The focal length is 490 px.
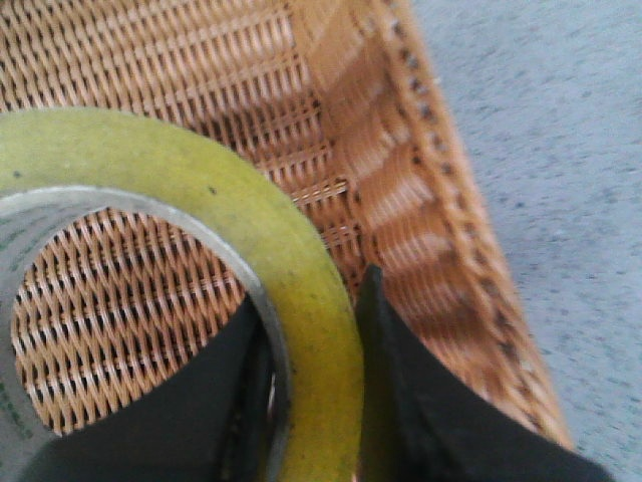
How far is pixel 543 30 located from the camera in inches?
9.73

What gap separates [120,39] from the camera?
0.237 meters

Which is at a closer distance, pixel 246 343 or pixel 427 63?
pixel 246 343

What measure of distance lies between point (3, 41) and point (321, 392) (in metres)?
0.239

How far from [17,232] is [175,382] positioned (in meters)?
0.064

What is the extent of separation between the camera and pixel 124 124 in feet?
0.310

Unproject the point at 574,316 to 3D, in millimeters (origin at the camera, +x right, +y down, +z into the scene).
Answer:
(118, 46, 231)

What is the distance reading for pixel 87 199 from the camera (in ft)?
0.305

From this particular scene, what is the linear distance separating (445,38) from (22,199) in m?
0.213

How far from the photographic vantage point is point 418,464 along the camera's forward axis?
0.217 feet

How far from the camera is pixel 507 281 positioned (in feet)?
0.548

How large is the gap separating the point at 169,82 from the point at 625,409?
10.22 inches

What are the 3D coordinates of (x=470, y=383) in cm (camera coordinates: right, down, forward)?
(5.4, 6.0, 18.0)

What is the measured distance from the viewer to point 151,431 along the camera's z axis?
0.063 metres

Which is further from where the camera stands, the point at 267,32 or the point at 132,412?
the point at 267,32

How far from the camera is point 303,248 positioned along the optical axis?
4.00 inches

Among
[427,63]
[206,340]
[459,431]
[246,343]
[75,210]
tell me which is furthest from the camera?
[206,340]

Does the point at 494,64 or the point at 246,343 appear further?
the point at 494,64

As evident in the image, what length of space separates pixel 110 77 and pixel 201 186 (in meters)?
0.171

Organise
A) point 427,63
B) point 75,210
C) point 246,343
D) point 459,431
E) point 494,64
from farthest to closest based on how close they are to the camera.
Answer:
point 494,64 → point 427,63 → point 75,210 → point 246,343 → point 459,431

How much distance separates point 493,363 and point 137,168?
13.3cm

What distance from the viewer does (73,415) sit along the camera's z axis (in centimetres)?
22.1

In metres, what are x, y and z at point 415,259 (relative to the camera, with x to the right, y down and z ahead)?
(0.036, 0.016, 0.191)
